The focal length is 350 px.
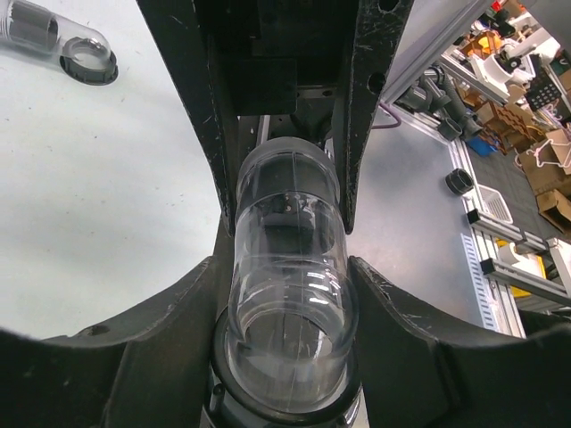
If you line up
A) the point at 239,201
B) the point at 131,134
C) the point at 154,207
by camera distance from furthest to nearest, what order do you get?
the point at 131,134, the point at 154,207, the point at 239,201

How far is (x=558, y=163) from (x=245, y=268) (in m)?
4.410

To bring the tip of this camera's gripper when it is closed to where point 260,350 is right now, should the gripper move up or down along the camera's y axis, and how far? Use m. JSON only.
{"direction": "down", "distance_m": 0.023}

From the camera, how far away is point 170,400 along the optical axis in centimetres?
8.2

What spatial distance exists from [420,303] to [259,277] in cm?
5.1

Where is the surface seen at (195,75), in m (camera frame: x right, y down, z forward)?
(-0.040, -0.061, 0.148)

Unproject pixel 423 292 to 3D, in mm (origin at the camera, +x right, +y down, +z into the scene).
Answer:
(225, 127, 579)

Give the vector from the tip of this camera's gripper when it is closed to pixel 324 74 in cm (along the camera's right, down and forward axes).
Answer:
(2.2, -9.6, 4.2)

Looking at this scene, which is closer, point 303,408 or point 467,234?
point 303,408

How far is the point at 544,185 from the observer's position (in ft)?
11.772

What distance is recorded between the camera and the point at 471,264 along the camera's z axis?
694mm

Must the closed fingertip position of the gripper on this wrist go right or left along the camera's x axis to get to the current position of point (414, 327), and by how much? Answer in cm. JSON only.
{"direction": "right", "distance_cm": 2.9}

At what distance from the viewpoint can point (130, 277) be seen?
36.4cm

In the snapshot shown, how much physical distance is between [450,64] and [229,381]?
1317 millimetres

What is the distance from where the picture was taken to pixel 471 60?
1263mm

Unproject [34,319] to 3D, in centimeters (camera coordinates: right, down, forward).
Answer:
(-22.5, 9.1, 30.6)

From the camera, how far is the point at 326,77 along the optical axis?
194mm

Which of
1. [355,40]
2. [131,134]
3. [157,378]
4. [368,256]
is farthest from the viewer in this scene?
[368,256]

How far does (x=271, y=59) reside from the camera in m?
0.178

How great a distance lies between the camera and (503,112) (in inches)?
128.52

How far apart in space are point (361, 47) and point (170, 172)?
1.173 feet

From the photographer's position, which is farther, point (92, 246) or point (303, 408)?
point (92, 246)

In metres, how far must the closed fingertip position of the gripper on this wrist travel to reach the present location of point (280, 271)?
0.033

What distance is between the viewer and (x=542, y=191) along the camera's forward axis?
11.794 feet

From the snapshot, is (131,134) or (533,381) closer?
(533,381)

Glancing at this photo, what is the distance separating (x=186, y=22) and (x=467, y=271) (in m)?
0.689

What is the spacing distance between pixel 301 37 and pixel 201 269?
4.72 inches
